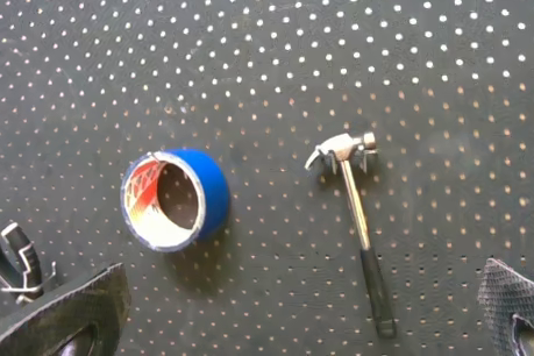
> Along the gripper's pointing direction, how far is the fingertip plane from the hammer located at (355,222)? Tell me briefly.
21 cm along the approach axis.
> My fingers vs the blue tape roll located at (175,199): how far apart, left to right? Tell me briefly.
Maybe 14 cm left.
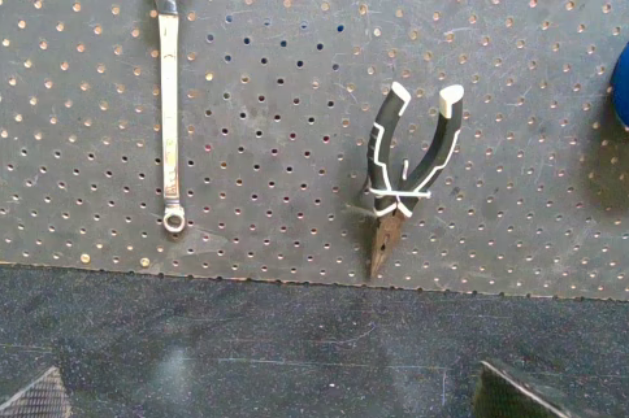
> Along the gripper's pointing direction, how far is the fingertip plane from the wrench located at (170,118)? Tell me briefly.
24 cm along the approach axis.
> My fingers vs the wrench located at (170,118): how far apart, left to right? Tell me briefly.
Maybe 8 cm left.
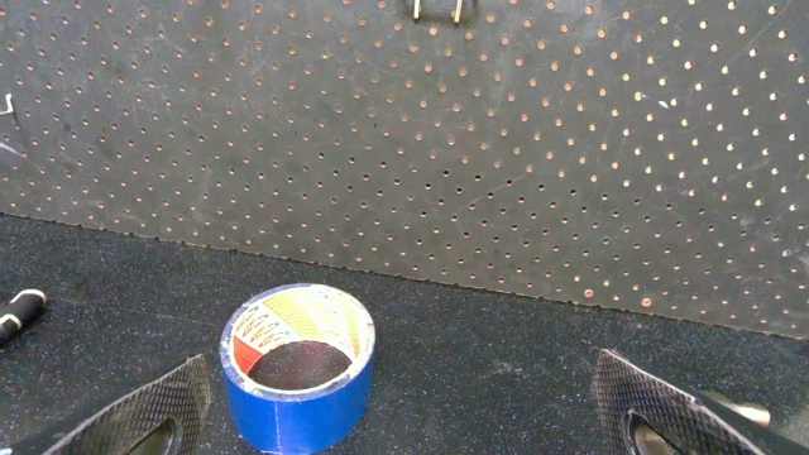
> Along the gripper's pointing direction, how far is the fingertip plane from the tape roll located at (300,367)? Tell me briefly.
13 cm along the approach axis.
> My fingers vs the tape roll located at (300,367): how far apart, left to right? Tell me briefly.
Maybe 7 cm left.
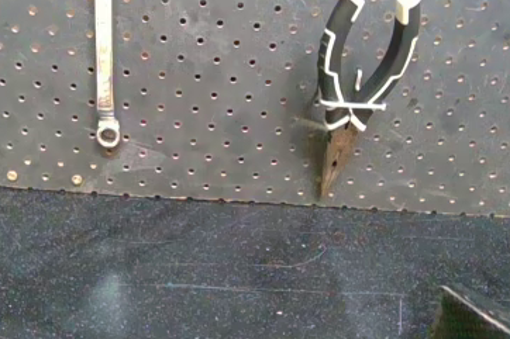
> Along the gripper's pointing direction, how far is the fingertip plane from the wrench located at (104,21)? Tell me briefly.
24 cm along the approach axis.
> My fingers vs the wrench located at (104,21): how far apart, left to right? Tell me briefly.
Maybe 8 cm left.
